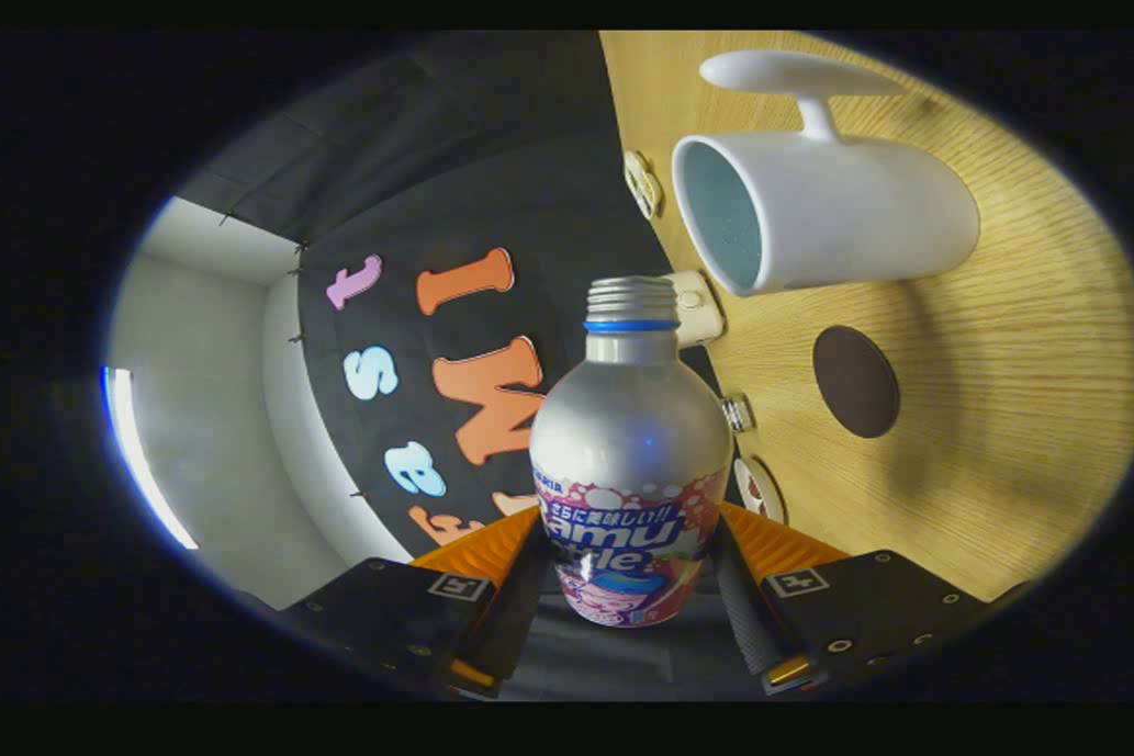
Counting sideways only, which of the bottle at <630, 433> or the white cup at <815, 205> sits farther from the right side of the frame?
The bottle
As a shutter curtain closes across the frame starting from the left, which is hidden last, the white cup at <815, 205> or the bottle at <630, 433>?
The white cup
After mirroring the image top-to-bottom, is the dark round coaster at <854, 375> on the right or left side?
Right
